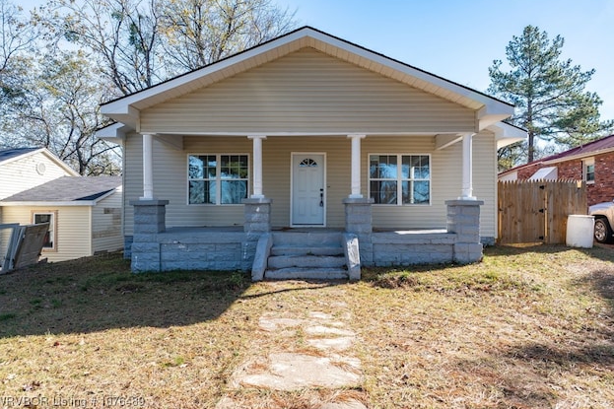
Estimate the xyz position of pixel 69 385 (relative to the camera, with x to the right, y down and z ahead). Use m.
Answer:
(-1.91, 1.46, 2.54)

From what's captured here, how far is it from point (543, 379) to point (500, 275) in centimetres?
340

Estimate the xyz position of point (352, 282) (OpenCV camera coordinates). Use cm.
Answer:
(83, 143, 580)

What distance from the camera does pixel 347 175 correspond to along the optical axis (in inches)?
359

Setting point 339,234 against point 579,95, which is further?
point 579,95

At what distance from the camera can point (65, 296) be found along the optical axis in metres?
5.27

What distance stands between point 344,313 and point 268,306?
1109mm

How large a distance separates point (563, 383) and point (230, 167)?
27.5 ft

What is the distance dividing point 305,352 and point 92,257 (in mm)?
9109

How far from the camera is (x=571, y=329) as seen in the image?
375 cm

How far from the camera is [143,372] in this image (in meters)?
2.75

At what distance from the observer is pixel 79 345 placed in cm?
333

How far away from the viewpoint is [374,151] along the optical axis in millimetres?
9222

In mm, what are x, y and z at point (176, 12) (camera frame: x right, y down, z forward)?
(-6619, -9782, 16007)

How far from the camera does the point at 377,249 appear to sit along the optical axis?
6.87 m

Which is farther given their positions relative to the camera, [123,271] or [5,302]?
[123,271]

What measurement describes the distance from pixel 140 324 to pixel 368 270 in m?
4.14

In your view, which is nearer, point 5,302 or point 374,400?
point 374,400

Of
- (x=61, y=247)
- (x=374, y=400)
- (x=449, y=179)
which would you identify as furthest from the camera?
(x=61, y=247)

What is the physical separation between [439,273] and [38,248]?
10.1m

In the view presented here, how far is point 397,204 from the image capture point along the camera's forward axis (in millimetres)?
9223

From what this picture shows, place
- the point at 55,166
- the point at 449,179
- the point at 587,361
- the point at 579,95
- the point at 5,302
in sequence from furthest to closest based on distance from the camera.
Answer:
1. the point at 579,95
2. the point at 55,166
3. the point at 449,179
4. the point at 5,302
5. the point at 587,361

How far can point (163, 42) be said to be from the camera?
1703 centimetres
